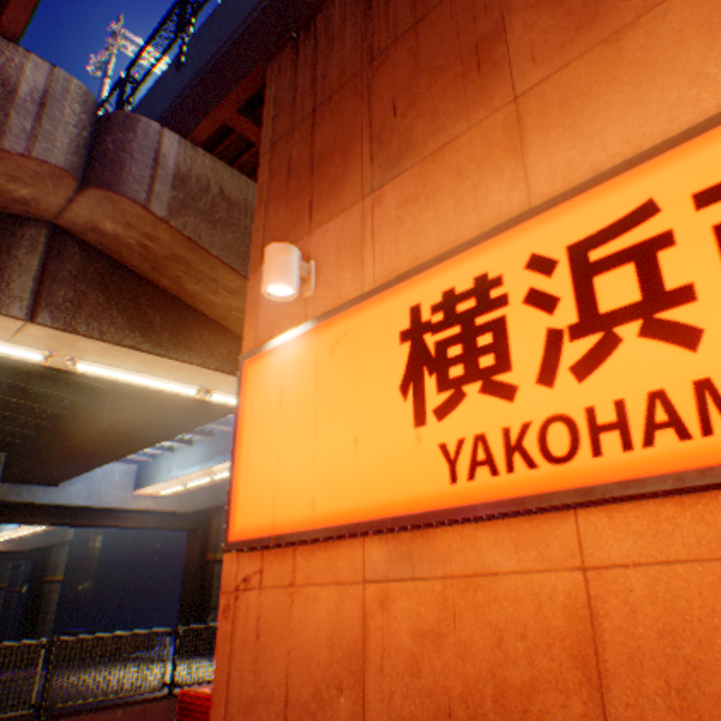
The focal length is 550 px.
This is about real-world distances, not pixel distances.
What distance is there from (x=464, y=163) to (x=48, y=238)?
673 cm

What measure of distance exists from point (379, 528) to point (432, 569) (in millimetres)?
392

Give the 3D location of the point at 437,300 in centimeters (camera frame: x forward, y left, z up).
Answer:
(343, -51, 38)

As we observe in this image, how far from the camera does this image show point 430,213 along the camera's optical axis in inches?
157

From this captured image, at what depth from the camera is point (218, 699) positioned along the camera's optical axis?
4.37m

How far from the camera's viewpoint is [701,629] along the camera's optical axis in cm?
209

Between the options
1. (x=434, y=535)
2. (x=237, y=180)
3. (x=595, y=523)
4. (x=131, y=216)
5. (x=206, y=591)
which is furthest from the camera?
(x=206, y=591)

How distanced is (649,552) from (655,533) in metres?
0.09

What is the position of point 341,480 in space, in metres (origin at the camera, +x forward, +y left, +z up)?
(3.67, 0.10, -0.79)

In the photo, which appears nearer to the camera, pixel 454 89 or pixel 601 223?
pixel 601 223

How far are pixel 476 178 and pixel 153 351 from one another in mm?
6537

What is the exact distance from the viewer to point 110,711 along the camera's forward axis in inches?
421

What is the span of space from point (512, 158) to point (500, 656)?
2.97 meters

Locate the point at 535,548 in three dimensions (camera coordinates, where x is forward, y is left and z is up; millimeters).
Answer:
(2722, -907, -963)

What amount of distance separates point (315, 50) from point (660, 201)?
4.88 meters

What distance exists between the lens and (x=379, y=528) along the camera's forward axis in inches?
130

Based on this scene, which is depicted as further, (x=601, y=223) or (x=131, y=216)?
(x=131, y=216)

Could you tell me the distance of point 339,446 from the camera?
377 centimetres

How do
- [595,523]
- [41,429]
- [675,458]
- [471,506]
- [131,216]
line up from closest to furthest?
1. [675,458]
2. [595,523]
3. [471,506]
4. [131,216]
5. [41,429]

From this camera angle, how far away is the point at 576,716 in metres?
2.37

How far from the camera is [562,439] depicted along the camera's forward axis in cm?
255

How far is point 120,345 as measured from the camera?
8.54 meters

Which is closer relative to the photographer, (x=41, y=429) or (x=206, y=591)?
(x=41, y=429)
